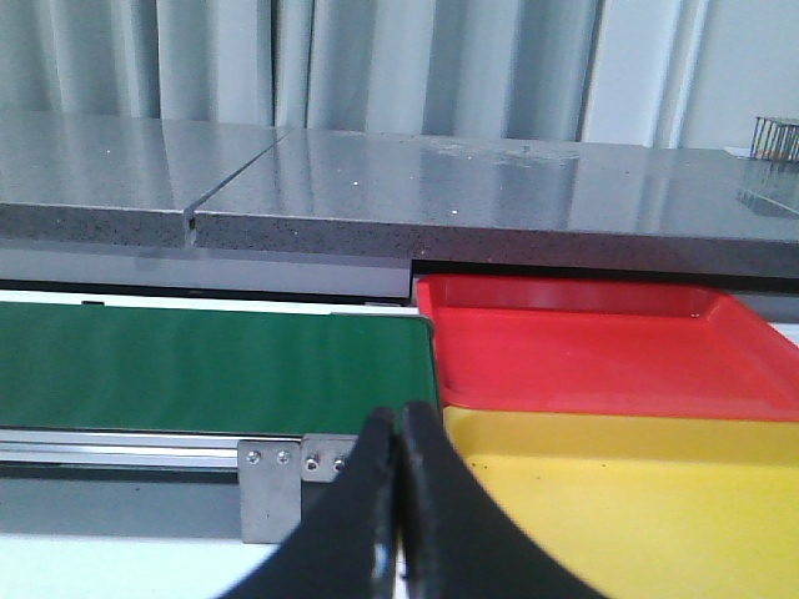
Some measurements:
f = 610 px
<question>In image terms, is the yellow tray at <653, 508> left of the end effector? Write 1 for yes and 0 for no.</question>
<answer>0</answer>
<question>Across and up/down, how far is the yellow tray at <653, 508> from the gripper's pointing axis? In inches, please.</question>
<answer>right: 6.1in, down: 7.6in</answer>
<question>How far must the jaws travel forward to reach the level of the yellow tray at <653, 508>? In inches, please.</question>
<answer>approx. 8.4in</answer>
